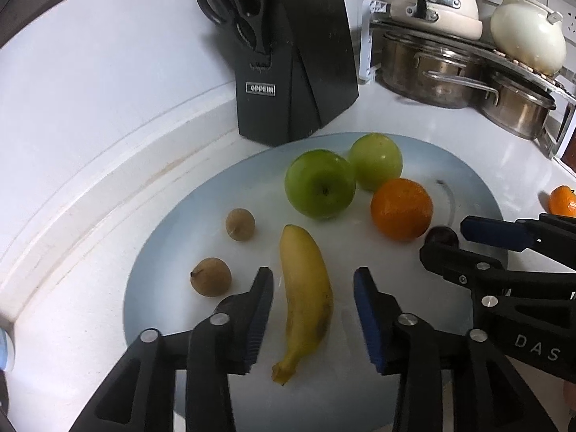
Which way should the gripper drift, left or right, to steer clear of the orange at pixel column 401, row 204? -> left
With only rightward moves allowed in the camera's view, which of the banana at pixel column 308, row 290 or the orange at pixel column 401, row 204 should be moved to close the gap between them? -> the banana
